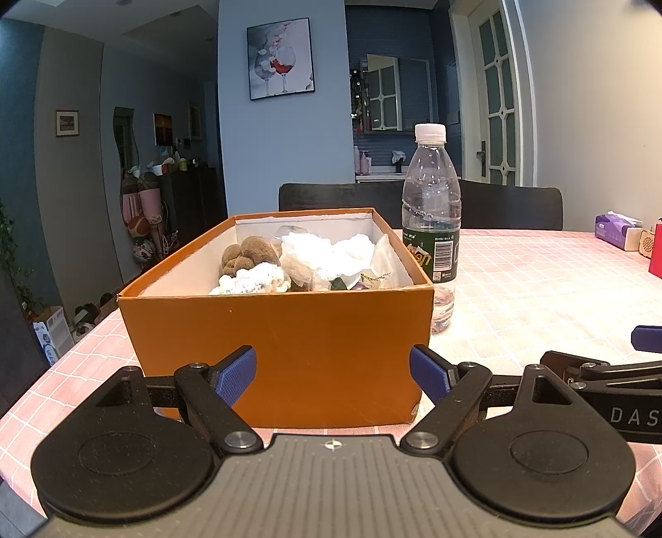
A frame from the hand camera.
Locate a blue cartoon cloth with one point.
I can't see the blue cartoon cloth here.

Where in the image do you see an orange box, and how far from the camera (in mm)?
(281,339), 185 millimeters

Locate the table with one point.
(538,298)

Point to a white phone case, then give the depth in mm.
I can't spot any white phone case.

